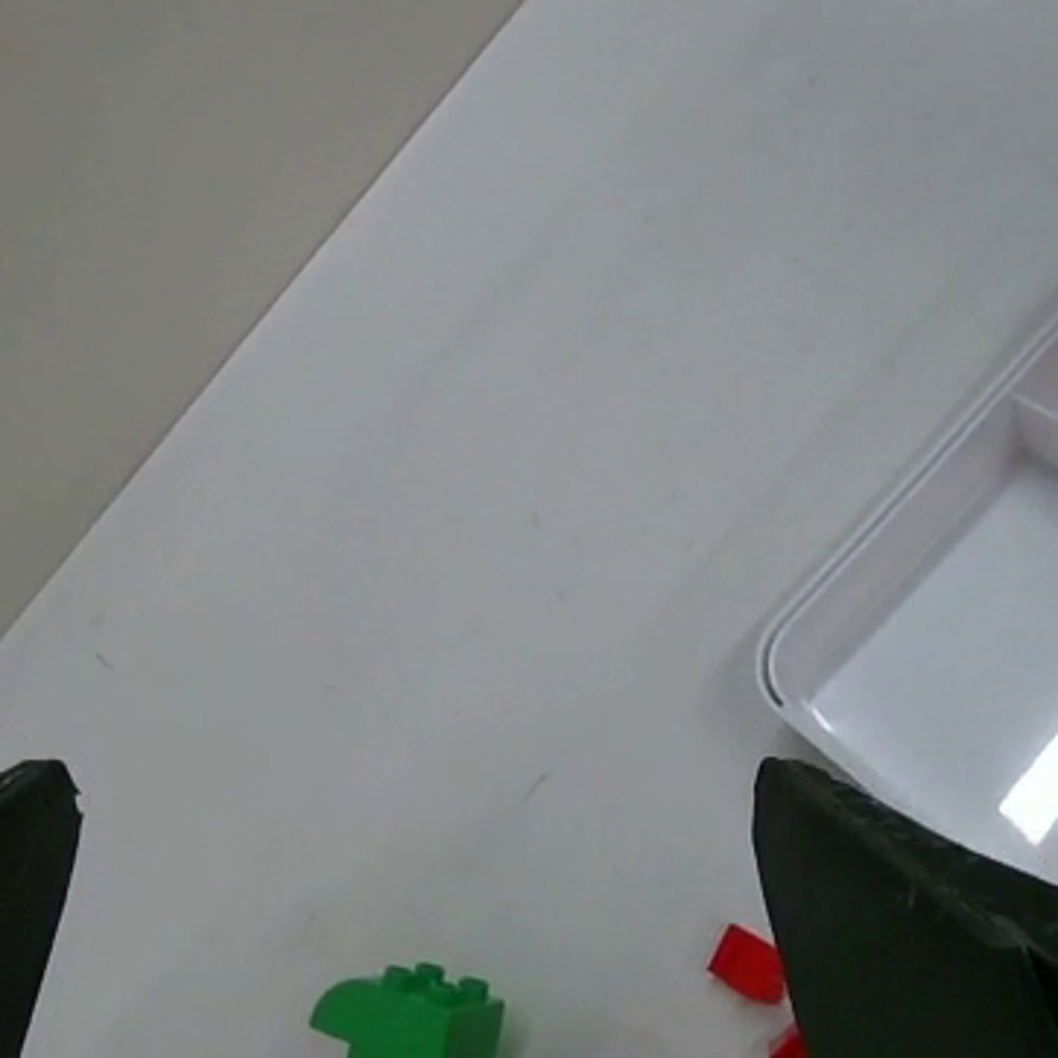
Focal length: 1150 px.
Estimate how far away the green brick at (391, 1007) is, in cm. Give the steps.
Real span: about 5.0 cm
Edge pixels: (333, 988), (497, 1043)
Span in the image = sqrt((497 - 333)^2 + (1043 - 988)^2) = 173 px
Distance from the camera = focal length * real span / span in the image = 1150 * 5.0 / 173 = 33.2 cm
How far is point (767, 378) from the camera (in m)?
0.39
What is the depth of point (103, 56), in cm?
41.6
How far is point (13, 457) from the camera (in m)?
0.49
